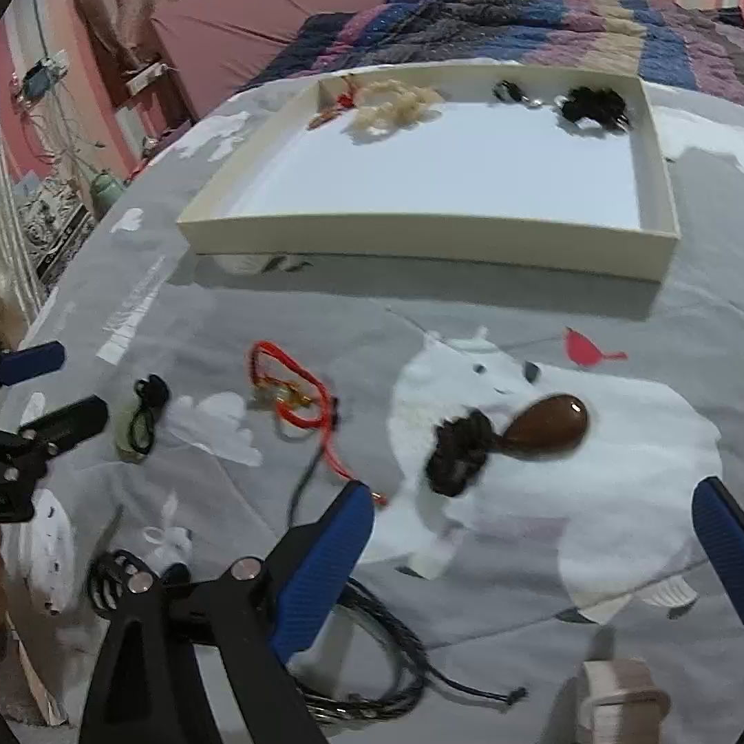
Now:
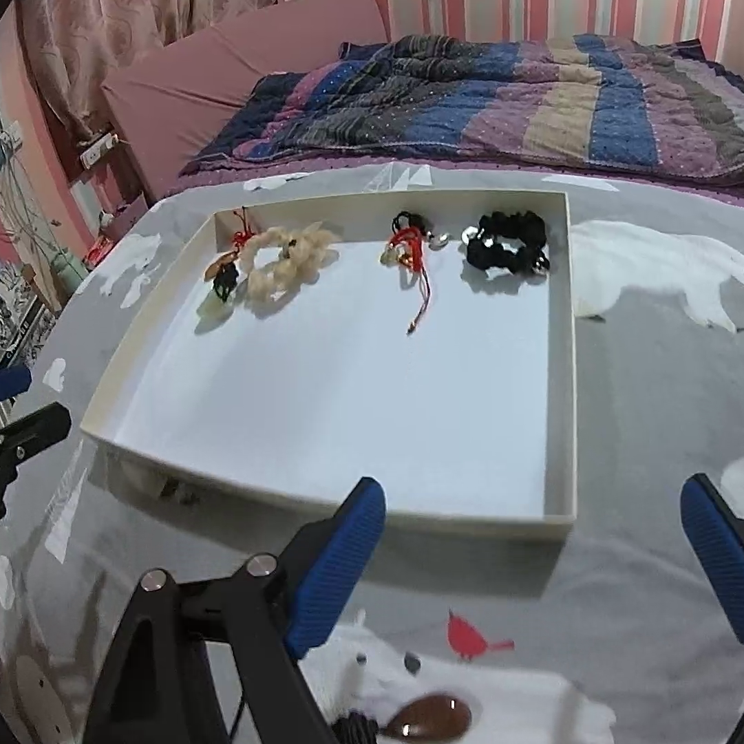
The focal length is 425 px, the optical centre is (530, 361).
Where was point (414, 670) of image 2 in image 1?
[532, 378]
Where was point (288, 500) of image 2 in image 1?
[428, 225]
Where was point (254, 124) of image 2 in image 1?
[304, 57]
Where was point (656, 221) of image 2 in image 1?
[709, 114]
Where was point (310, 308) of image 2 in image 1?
[417, 138]
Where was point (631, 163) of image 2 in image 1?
hidden
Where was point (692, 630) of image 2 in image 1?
out of view
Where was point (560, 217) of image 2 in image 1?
[637, 95]
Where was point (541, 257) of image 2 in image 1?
[623, 117]
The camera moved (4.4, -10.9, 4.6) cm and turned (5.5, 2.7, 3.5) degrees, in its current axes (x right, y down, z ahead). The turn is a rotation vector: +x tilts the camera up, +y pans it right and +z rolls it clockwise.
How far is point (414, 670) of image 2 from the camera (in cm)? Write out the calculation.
Same point in image 1: (532, 378)
Lens distortion: too large to triangulate
Estimated depth ≈ 14.3 cm
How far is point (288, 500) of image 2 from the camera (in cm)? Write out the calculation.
Same point in image 1: (428, 225)
Lens distortion: too large to triangulate
Estimated depth ≈ 16.2 cm
